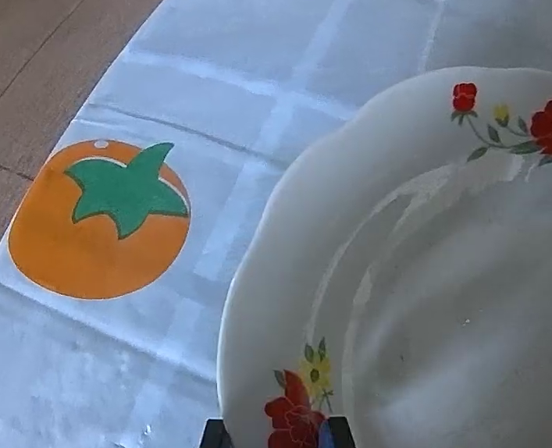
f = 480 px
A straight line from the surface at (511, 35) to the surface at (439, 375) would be 0.227 meters long.
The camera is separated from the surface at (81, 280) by 0.193 meters.
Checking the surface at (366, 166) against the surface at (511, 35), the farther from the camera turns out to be the surface at (511, 35).
